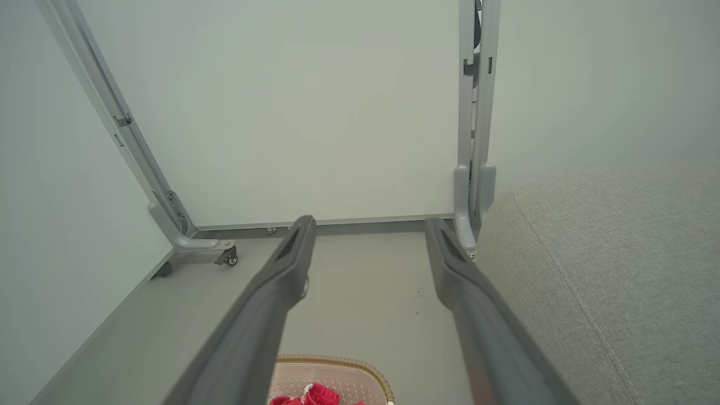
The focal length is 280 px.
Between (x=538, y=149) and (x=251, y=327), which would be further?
(x=538, y=149)

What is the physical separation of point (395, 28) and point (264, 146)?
472 mm

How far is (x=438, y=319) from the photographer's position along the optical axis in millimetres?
624

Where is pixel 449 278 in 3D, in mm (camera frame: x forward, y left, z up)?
(85, -28, -24)

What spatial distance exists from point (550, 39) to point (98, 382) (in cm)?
131.4

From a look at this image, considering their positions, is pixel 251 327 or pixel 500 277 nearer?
pixel 251 327

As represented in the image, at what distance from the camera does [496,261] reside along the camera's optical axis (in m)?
0.409

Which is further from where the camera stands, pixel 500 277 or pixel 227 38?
pixel 227 38

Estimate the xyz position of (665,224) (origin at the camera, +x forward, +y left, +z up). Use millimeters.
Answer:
(281, -330, -24)

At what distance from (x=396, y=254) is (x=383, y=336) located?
10.43 inches

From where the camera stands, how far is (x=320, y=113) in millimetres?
741

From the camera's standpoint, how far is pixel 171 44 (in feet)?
2.290

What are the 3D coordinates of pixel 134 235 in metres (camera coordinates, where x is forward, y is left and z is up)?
(0.775, 0.646, -0.098)

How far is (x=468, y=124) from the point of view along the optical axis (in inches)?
27.71

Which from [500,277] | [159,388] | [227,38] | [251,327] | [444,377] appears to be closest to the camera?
[251,327]

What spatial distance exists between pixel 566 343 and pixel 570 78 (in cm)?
62.3

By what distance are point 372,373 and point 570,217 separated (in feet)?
1.136

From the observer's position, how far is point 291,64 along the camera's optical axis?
68.7 cm

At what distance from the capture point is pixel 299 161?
823mm

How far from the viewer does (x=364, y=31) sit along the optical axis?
0.630 metres

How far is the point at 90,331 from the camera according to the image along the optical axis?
63.5 centimetres

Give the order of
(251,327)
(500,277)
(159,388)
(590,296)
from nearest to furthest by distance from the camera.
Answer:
1. (251,327)
2. (590,296)
3. (500,277)
4. (159,388)

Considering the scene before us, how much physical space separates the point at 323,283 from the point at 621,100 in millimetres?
869
